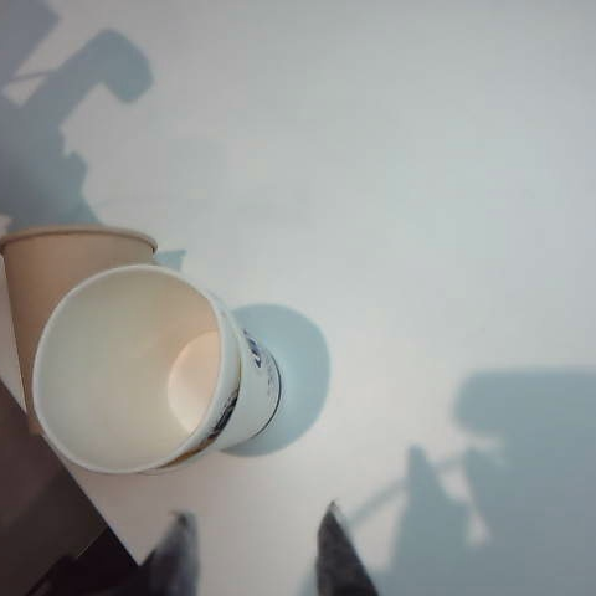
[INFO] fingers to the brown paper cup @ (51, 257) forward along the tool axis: 16.8 centimetres
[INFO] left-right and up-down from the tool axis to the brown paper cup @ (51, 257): Left: 11.6 centimetres, down: 4.0 centimetres
